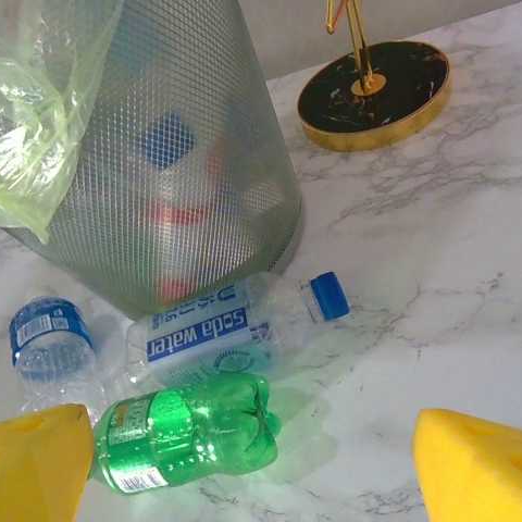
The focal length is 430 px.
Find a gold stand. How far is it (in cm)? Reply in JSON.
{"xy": [386, 89], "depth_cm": 42.4}
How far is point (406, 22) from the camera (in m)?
0.51
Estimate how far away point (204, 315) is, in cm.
29.7
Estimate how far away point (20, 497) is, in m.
0.07
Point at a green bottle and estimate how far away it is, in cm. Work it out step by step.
Position in the image: (169, 437)
Edge pixels: (173, 388), (191, 481)
Apparent size = sqrt((191 - 173)^2 + (481 - 388)^2) = 95 px
True size: about 5.6 cm
Distance from the camera = focal length * true size / apparent size = 430 * 5.6 / 95 = 25.3 cm
